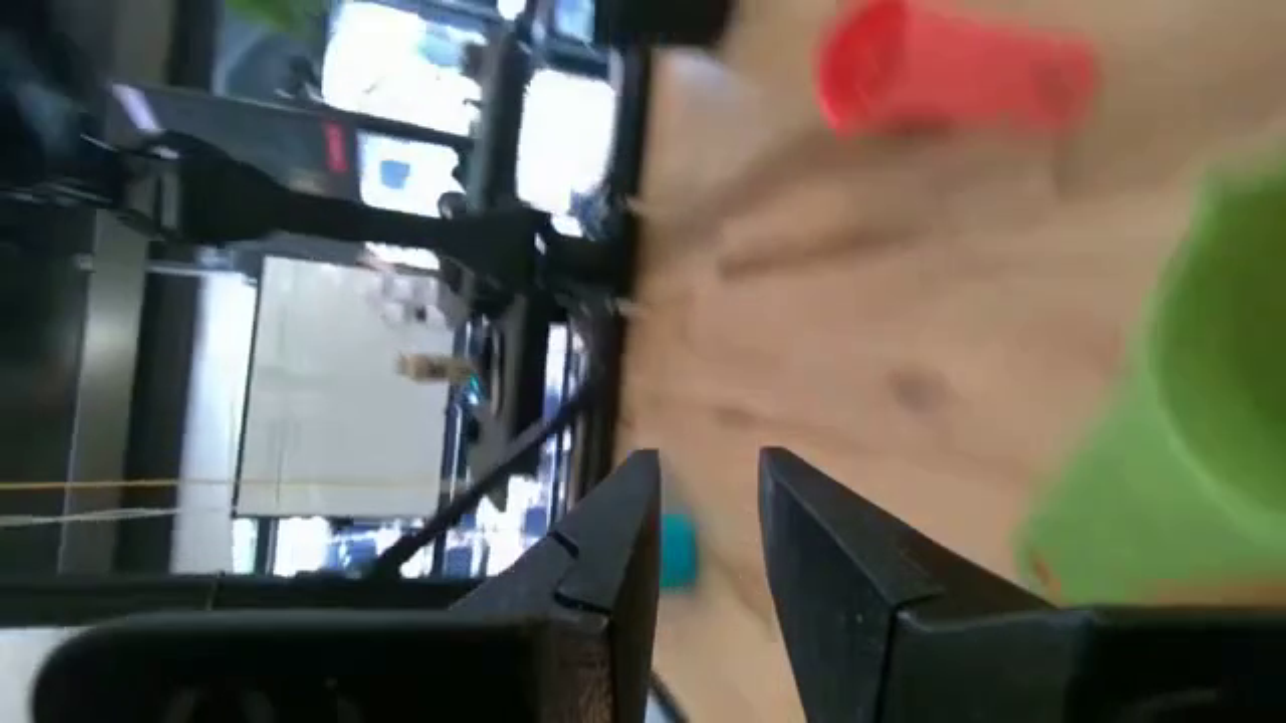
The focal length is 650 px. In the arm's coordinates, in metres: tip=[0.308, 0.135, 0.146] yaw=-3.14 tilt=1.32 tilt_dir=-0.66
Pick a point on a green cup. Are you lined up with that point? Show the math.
Green cup: at (1158, 519)
Where the gripper would land if lowered straight down: right of the image
Gap right in the image: about -0.036 m
Gap up in the image: about -0.004 m
Image right, in the arm's axes = (cos(yaw), sin(yaw)) = (cos(-3.14), sin(-3.14)) = (-1.000, -0.002)
Image up, in the arm's axes = (-sin(yaw), cos(yaw)) = (0.002, -1.000)
Move = gap right * image right + gap up * image up = -0.036 * (-1.000, -0.002) + (-0.004) * (0.002, -1.000) = (0.036, 0.004) m
New position = tip + move = (0.308, 0.135) + (0.036, 0.004) = (0.344, 0.139) m
Length of the move = sqrt(0.036^2 + 0.004^2) = 0.036 m
Lined up (within 0.02 m)? 0.036 >= 0.02, so no
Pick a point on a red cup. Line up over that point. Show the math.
Red cup: at (921, 67)
Where the gripper would land if lowered straight down: right of the image
Gap right in the image: about -0.076 m
Gap up in the image: about 0.178 m
Image right, in the arm's axes = (cos(yaw), sin(yaw)) = (cos(-3.14), sin(-3.14)) = (-1.000, -0.002)
Image up, in the arm's axes = (-sin(yaw), cos(yaw)) = (0.002, -1.000)
Move = gap right * image right + gap up * image up = -0.076 * (-1.000, -0.002) + 0.178 * (0.002, -1.000) = (0.076, -0.178) m
New position = tip + move = (0.308, 0.135) + (0.076, -0.178) = (0.384, -0.043) m
Length of the move = sqrt(0.076^2 + (-0.178)^2) = 0.194 m
Lined up to begin with (within 0.02 m)? 0.194 >= 0.02, so no
